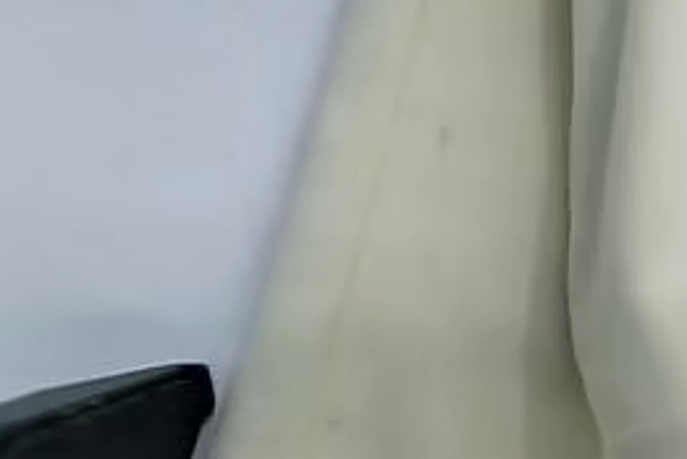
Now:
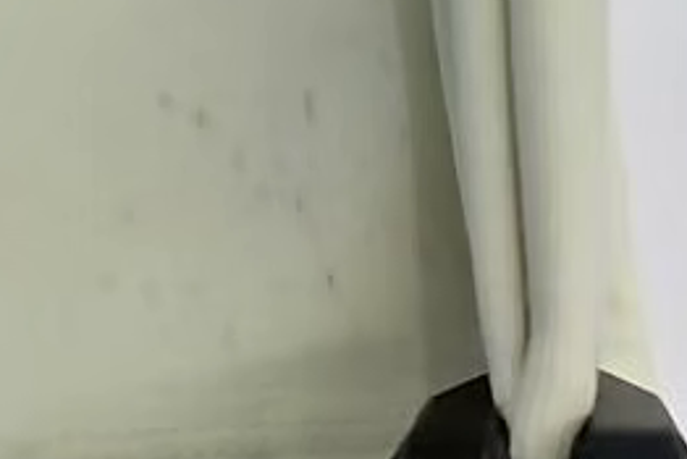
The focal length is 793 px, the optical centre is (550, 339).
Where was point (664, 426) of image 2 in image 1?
on the gripper
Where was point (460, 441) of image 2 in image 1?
on the gripper
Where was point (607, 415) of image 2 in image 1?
on the gripper
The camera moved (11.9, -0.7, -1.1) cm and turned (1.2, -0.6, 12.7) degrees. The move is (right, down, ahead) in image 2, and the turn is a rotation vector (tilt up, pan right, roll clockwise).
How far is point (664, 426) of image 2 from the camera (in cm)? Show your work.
Match in image 1: it moves with the camera, so can't triangulate
Depth ≈ 7.4 cm
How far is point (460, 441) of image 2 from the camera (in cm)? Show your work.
Match in image 1: it moves with the camera, so can't triangulate
Depth ≈ 7.2 cm
